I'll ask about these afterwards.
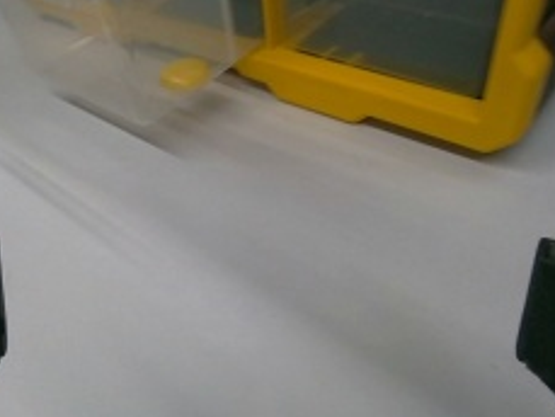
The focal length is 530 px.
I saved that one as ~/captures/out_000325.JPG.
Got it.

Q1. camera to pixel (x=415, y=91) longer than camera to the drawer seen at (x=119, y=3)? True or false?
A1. true

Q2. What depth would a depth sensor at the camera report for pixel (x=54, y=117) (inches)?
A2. 12.3

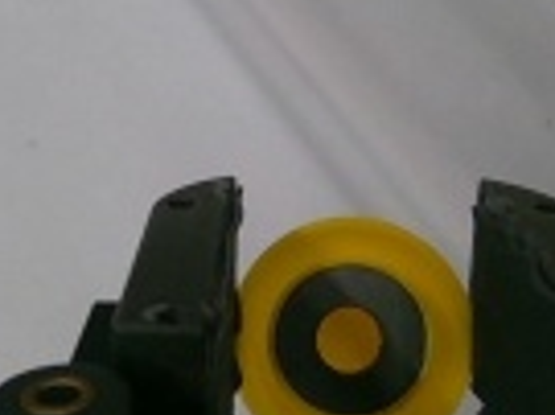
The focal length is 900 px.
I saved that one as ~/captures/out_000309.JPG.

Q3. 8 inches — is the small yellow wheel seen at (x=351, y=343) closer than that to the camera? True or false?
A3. true

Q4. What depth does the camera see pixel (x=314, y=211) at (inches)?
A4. 6.8

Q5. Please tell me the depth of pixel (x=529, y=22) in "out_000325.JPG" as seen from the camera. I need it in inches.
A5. 8.3

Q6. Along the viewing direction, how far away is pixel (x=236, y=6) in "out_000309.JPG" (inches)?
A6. 7.7

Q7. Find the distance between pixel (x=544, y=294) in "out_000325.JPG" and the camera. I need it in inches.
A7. 3.4

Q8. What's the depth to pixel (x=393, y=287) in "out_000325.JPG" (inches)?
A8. 8.1

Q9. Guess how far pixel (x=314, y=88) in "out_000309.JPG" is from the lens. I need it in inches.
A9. 7.2

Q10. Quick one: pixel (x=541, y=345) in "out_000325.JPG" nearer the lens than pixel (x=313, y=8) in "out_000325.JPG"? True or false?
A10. true

